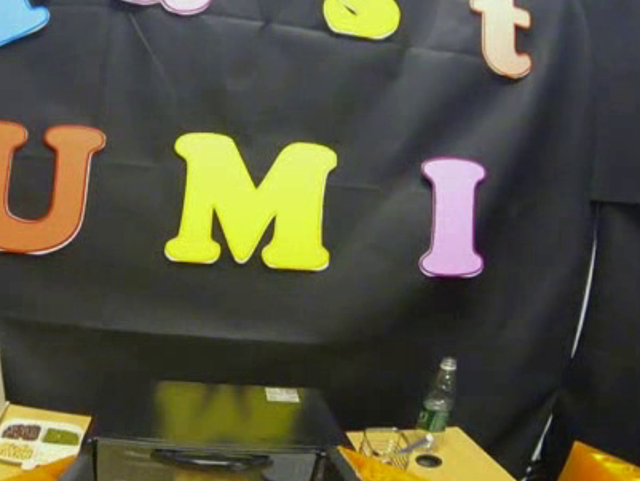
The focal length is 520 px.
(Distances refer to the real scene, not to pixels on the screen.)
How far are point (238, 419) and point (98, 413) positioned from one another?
0.17 metres

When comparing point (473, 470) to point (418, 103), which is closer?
point (473, 470)

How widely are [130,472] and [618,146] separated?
120.5 centimetres

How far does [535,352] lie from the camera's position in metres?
1.09

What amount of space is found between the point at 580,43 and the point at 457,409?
40.74 inches

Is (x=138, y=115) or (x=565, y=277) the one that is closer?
(x=138, y=115)

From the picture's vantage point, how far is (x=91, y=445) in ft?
1.51

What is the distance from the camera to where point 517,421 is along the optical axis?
1106 millimetres

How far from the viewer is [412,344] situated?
1.02 meters

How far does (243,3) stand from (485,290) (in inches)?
32.47

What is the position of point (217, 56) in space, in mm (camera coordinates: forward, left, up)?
(889, 180, 394)

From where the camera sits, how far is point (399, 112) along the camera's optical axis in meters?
0.98

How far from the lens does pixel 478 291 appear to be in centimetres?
104.9

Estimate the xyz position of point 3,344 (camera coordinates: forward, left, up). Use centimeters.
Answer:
(80.6, 58.5, -22.6)

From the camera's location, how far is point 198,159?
2.924 feet

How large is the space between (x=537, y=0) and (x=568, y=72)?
219 mm

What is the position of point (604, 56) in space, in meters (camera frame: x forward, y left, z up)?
(1.067, -0.740, 0.509)

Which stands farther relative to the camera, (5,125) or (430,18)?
(430,18)

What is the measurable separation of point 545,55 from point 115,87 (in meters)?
0.96

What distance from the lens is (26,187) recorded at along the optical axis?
81.0 cm

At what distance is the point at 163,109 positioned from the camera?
0.87 meters
